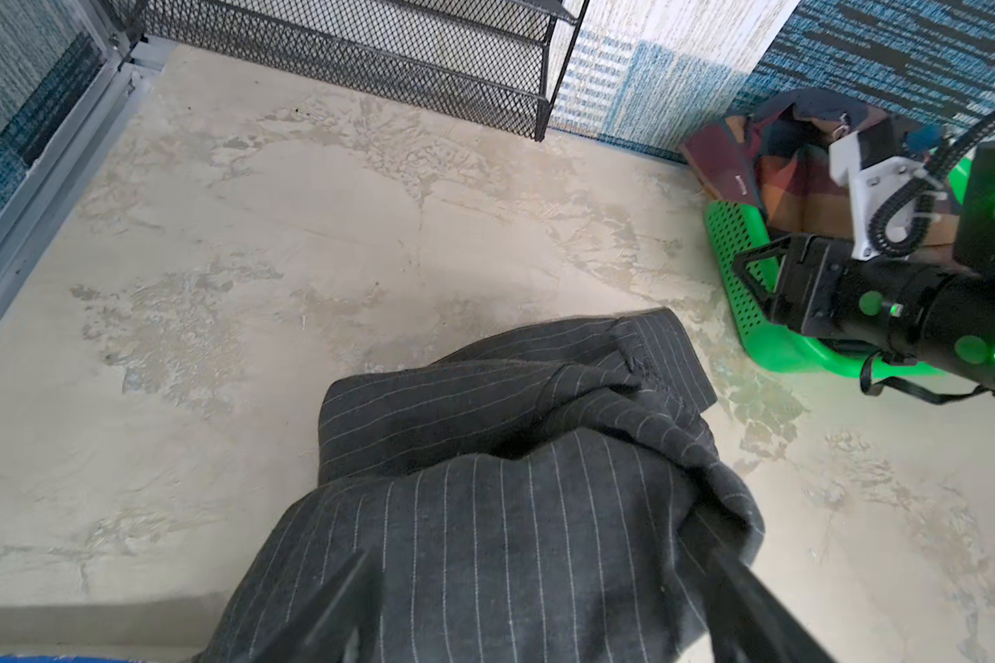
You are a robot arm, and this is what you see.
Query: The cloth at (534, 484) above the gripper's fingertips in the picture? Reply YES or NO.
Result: YES
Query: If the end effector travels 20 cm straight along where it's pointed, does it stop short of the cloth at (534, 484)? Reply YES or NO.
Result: NO
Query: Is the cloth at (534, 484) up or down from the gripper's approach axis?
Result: down
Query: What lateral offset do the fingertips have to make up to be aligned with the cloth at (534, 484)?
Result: 0.2 cm left
